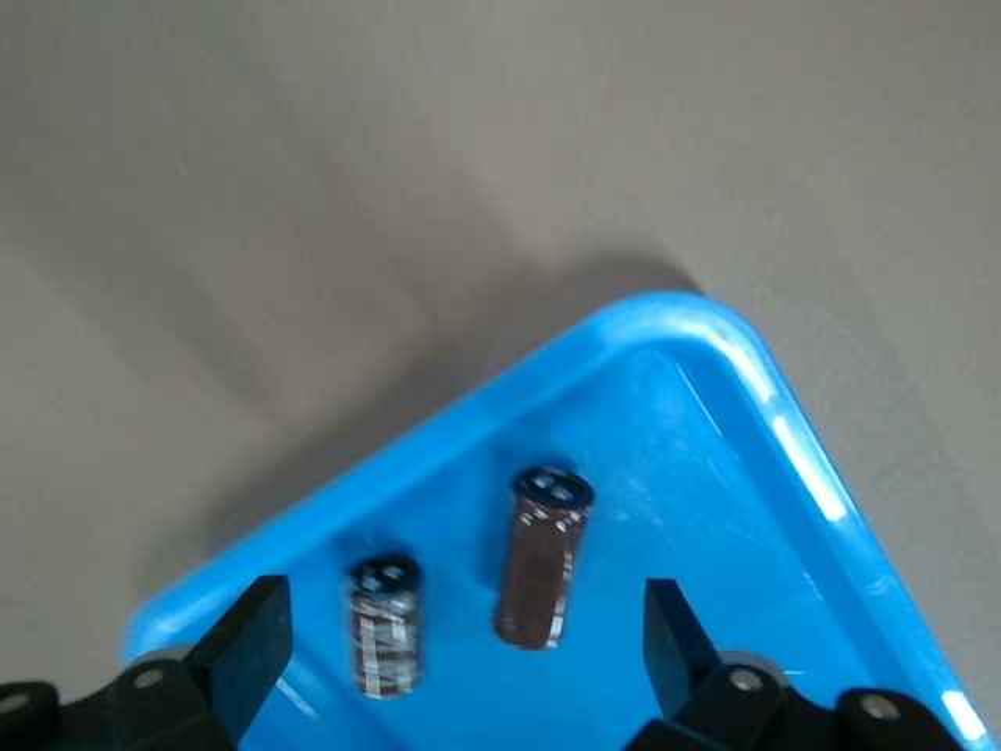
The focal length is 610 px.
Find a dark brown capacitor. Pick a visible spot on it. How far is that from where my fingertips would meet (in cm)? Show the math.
Where the fingertips would meet: at (467, 611), depth ≈ 16.4 cm
Dark brown capacitor: at (554, 499), depth ≈ 20.4 cm
Forward = object depth - fingertip depth = 20.4 - 16.4 = 4.0 cm
Right of the fingertips ≈ 2.7 cm
Down from the fingertips ≈ -2.3 cm
Straight-line distance = sqrt(forward^2 + right^2 + down^2) = sqrt(4.0^2 + 2.7^2 + (-2.3)^2) = 5.3 cm
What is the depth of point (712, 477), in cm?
22.5
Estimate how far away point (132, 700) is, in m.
0.099
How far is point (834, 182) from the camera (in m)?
0.193
